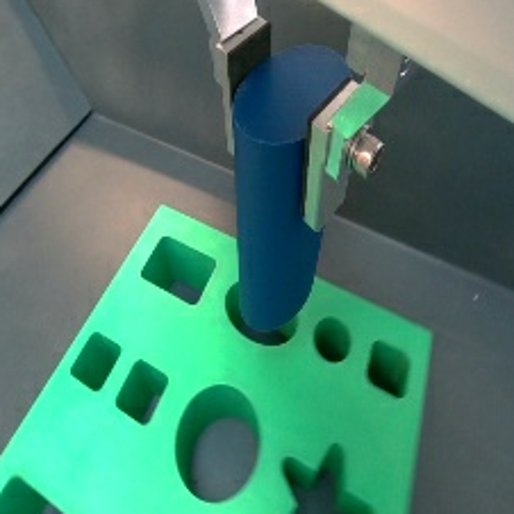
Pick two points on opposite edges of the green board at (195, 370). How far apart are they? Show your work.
Actual size ≈ 25.0 cm
Opposite edges: (55, 370), (426, 370)
Apparent size = 426 − 55 = 371 px
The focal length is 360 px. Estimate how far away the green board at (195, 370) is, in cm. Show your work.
Distance = focal length × actual size / apparent size = 360 × 25.0 / 371 = 24.3 cm
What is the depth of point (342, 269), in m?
0.335
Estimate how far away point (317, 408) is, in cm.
22.6
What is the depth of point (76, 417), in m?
0.225
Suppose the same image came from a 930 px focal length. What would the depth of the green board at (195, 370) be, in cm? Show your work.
Distance = focal length × actual size / apparent size = 930 × 25.0 / 371 = 62.7 cm
